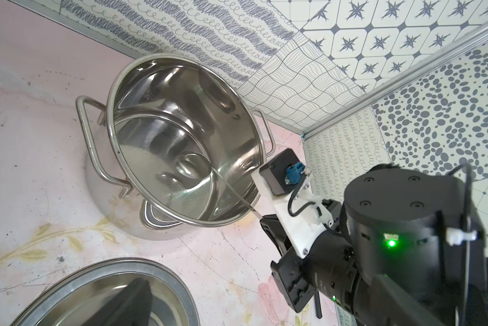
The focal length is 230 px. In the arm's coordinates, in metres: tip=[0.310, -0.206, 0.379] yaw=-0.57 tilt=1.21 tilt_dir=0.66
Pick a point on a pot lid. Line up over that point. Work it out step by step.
Pot lid: pixel (73, 301)
Going straight down, the gripper lands at: (84, 319)
Error right in the image ≈ -0.020 m
Error up in the image ≈ 0.019 m
Image right, in the arm's axes = (cos(yaw), sin(yaw)) = (cos(-0.57), sin(-0.57)) = (0.842, -0.540)
Image up, in the arm's axes = (-sin(yaw), cos(yaw)) = (0.540, 0.842)
Move = error right × image right + error up × image up = -0.020 × (0.842, -0.540) + 0.019 × (0.540, 0.842) = (-0.007, 0.027) m
Goal = tip + move = (0.310, -0.206) + (-0.007, 0.027) = (0.303, -0.179) m
Distance to move = √((-0.007)² + 0.027²) = 0.028 m
Lined up already (within 0.02 m)? 0.028 ≥ 0.02, so no
